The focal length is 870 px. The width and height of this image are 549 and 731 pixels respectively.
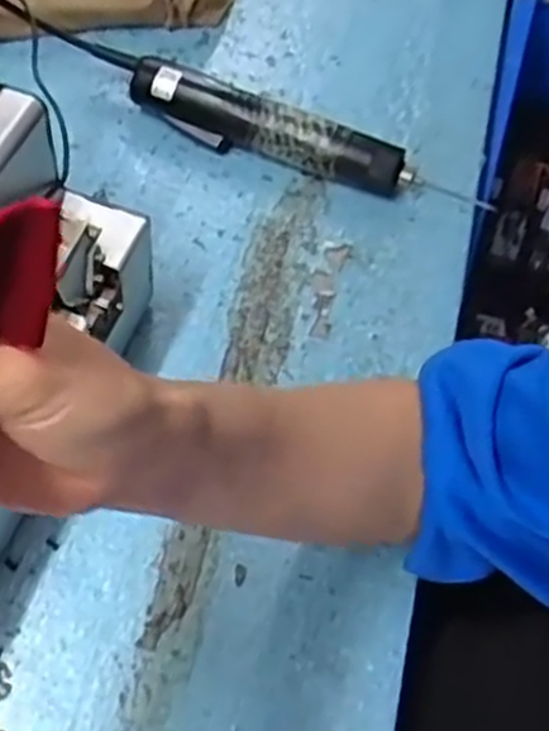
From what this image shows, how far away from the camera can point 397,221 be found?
0.59 meters

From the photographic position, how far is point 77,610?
1.432 ft

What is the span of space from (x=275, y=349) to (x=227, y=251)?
0.272ft

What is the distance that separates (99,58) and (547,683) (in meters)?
0.50

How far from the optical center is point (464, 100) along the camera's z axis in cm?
65.9

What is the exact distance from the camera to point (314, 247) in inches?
22.49

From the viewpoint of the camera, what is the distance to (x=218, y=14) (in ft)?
2.27

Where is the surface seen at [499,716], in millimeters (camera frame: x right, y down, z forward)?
(110, 175, 462)

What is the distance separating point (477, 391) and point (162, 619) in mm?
192

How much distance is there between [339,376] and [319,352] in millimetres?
19

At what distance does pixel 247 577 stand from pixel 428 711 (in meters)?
0.11

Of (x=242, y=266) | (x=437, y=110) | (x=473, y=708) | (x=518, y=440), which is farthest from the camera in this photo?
(x=437, y=110)

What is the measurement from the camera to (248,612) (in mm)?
445

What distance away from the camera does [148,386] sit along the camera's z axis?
27.0 cm

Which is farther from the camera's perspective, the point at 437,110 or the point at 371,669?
the point at 437,110

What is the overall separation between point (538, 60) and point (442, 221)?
0.32 meters

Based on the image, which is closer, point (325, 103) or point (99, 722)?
point (99, 722)

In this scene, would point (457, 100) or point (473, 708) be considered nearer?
point (473, 708)

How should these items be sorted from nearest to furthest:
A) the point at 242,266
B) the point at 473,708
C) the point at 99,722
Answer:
1. the point at 99,722
2. the point at 473,708
3. the point at 242,266

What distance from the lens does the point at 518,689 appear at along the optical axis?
462 mm

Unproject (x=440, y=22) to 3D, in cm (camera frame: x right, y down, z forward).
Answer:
(13.2, -27.5, 70.6)

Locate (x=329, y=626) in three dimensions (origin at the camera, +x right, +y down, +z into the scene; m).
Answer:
(0.026, 0.128, 0.444)

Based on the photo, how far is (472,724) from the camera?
46.4 cm
